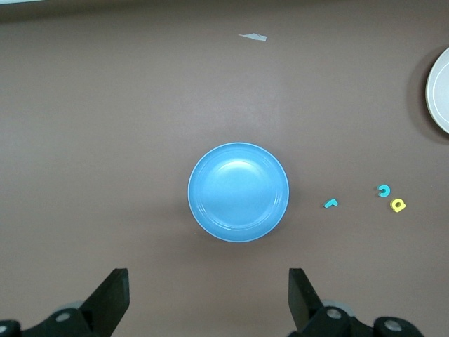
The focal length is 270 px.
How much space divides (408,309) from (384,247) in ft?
0.481

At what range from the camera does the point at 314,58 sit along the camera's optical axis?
530 millimetres

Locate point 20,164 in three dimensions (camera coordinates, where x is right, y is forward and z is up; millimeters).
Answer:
(-423, 553, 14)

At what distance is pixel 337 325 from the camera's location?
0.097 m

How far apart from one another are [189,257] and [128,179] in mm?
204

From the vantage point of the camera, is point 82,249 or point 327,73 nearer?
point 327,73

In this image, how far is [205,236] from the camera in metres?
0.563

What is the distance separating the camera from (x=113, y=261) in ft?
1.869

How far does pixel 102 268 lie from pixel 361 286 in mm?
550

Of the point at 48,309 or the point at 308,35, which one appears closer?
the point at 308,35

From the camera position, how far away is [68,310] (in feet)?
0.350

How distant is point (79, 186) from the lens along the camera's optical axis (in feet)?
1.825

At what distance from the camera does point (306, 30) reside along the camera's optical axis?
0.525 meters

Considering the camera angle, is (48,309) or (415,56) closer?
(415,56)

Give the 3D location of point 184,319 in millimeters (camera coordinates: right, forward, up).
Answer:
(-91, 580, -316)

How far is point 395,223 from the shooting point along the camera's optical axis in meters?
0.557

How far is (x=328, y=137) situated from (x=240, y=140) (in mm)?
177

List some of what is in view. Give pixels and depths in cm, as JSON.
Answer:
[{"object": "blue plate", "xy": [238, 192], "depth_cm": 54.7}]
